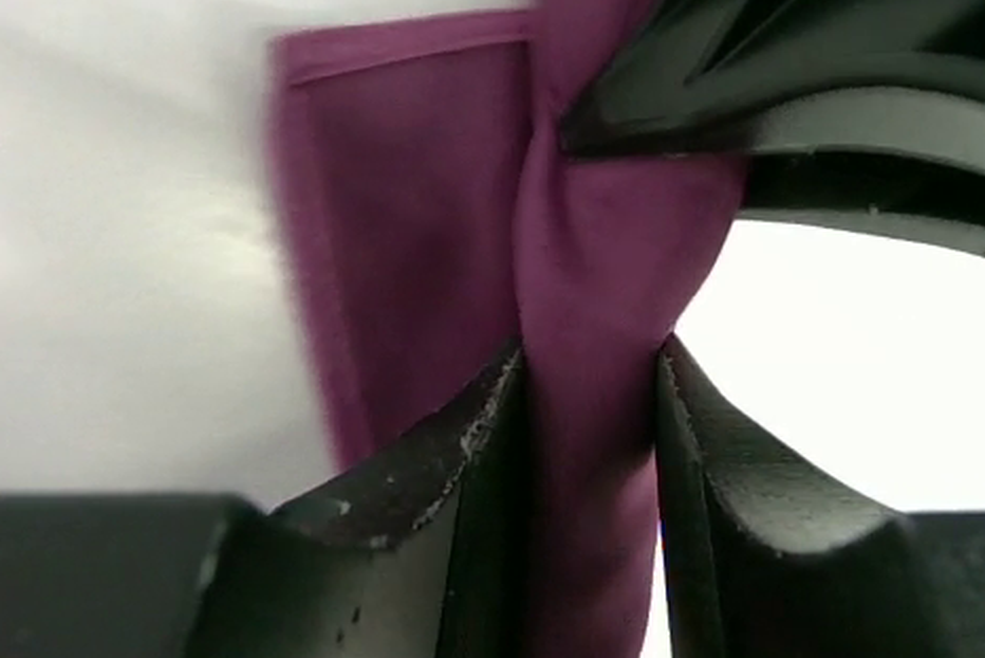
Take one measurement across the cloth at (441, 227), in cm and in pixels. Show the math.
Actual span ≈ 7.9 cm
Edge pixels: (287, 215), (716, 251)
Span in pixels = √((716 − 287)² + (251 − 215)²) = 431 px
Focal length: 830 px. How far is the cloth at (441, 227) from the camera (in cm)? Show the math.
Depth = focal length × actual span / span in pixels = 830 × 7.9 / 431 = 15.2 cm
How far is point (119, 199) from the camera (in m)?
0.138
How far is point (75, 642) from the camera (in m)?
0.032
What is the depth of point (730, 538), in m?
0.067
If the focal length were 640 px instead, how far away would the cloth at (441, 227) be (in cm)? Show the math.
Depth = focal length × actual span / span in pixels = 640 × 7.9 / 431 = 11.7 cm
